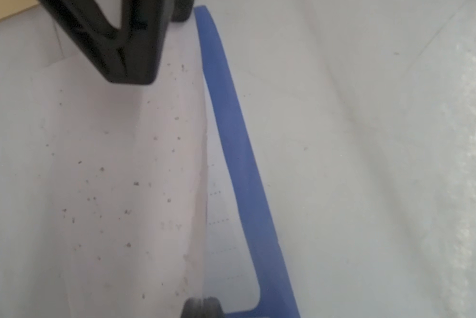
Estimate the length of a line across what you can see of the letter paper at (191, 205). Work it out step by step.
True span ≈ 8.5 cm
Opposite edges: (62, 242), (262, 185)
Apparent span = √((262 − 62)² + (242 − 185)²) = 208 px
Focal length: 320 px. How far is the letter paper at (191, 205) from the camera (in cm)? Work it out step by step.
Distance from the camera = focal length × true span ÷ apparent span = 320 × 8.5 ÷ 208 = 13.1 cm
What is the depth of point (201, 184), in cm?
12.1
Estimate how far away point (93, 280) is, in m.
0.129
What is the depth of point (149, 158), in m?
0.127
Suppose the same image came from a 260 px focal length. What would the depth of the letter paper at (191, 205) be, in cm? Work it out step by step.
Distance from the camera = focal length × true span ÷ apparent span = 260 × 8.5 ÷ 208 = 10.6 cm
